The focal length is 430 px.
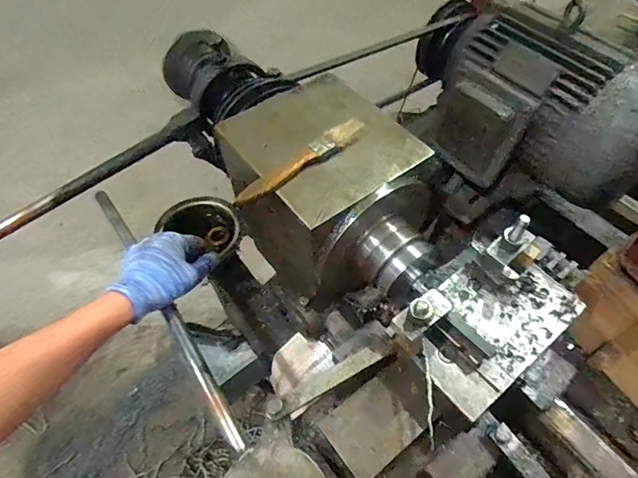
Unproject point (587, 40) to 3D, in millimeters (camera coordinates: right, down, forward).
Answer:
(344, -255, 530)

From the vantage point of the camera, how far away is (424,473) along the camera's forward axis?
0.395m

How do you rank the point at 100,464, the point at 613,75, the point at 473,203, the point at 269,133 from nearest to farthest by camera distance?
the point at 269,133 → the point at 613,75 → the point at 473,203 → the point at 100,464

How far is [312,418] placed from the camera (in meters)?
0.425

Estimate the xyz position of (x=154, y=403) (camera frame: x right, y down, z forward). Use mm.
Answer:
(-487, 491, 1304)

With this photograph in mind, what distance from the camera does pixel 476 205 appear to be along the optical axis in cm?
64.4

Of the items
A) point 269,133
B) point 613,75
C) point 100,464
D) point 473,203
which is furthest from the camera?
point 100,464

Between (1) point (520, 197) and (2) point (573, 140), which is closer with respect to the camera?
(2) point (573, 140)

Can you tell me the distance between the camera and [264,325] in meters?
0.655

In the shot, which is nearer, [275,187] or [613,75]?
[275,187]

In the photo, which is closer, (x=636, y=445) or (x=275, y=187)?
(x=275, y=187)

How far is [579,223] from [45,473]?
56.94 inches

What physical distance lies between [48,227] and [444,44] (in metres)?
0.628

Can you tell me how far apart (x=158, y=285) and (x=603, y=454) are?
48.3 centimetres

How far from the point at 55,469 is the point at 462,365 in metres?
1.275

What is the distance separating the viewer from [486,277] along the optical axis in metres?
0.446

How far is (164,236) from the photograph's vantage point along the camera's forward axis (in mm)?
499

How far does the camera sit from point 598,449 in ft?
1.338

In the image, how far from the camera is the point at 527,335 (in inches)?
16.08

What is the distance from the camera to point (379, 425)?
0.407m

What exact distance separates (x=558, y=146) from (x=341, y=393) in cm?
40.1

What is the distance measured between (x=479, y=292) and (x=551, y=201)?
1.416 ft

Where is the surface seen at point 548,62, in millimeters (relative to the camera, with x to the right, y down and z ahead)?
(297, -228, 536)
